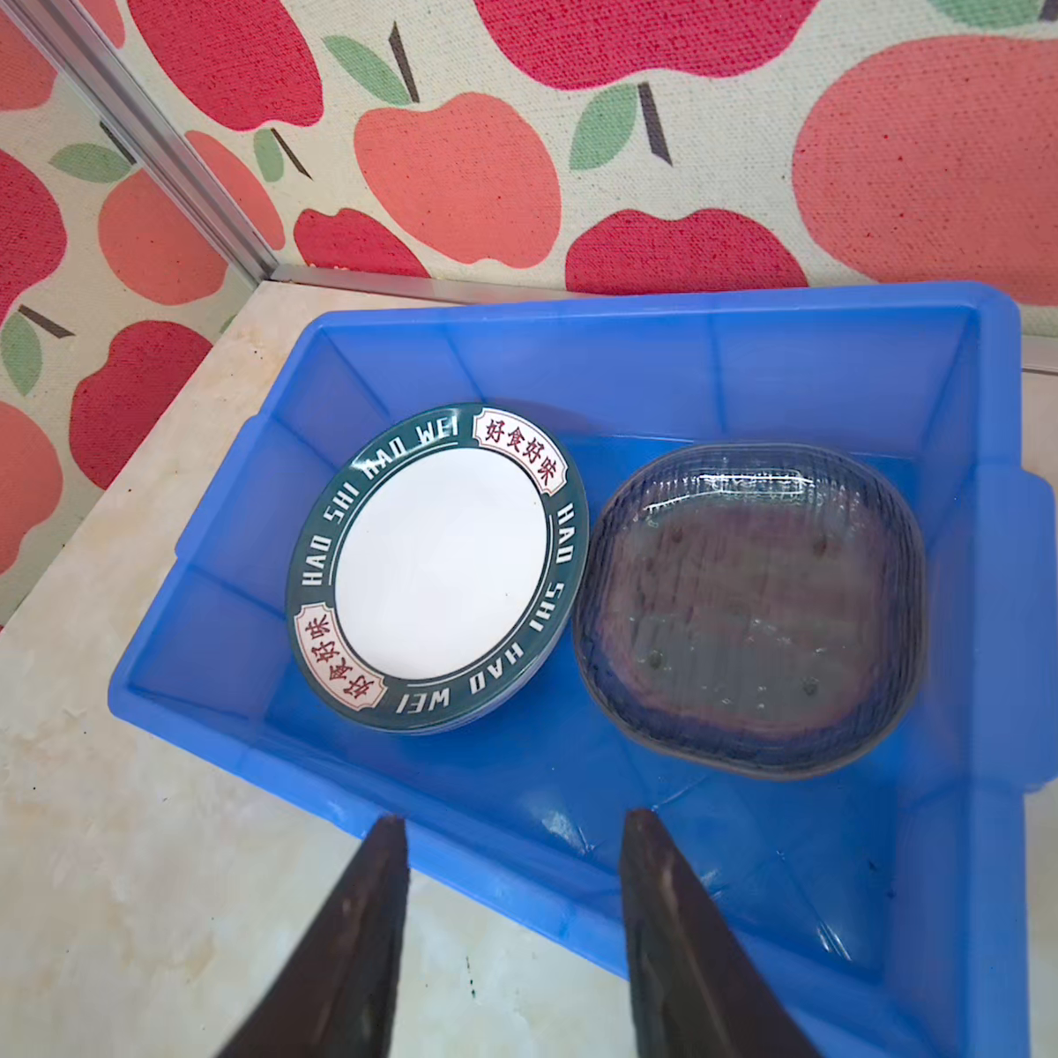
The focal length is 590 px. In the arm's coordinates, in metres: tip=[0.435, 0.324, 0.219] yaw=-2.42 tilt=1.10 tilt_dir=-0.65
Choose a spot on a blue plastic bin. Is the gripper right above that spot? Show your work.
Blue plastic bin: at (864, 868)
Going straight down, the gripper lands at: (678, 895)
Offset right in the picture ≈ 0.073 m
Offset up in the picture ≈ 0.007 m
Picture right, in the arm's axes = (cos(yaw), sin(yaw)) = (cos(-2.42), sin(-2.42)) = (-0.751, -0.661)
Picture up, in the arm's axes = (-sin(yaw), cos(yaw)) = (0.661, -0.751)
Move = offset right × picture right + offset up × picture up = 0.073 × (-0.751, -0.661) + 0.007 × (0.661, -0.751) = (-0.050, -0.054) m
Target = tip + move = (0.435, 0.324) + (-0.050, -0.054) = (0.385, 0.270) m
Length of the move = √((-0.050)² + (-0.054)²) = 0.074 m
Lined up (within 0.02 m)? 0.074 ≥ 0.02, so no
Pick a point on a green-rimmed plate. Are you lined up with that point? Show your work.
Green-rimmed plate: at (446, 531)
Going straight down, the gripper lands at: (678, 895)
Offset right in the picture ≈ -0.105 m
Offset up in the picture ≈ 0.175 m
Picture right, in the arm's axes = (cos(yaw), sin(yaw)) = (cos(-2.42), sin(-2.42)) = (-0.751, -0.661)
Picture up, in the arm's axes = (-sin(yaw), cos(yaw)) = (0.661, -0.751)
Move = offset right × picture right + offset up × picture up = -0.105 × (-0.751, -0.661) + 0.175 × (0.661, -0.751) = (0.195, -0.062) m
Target = tip + move = (0.435, 0.324) + (0.195, -0.062) = (0.630, 0.262) m
Length of the move = √(0.195² + (-0.062)²) = 0.205 m
Lined up (within 0.02 m)? 0.205 ≥ 0.02, so no
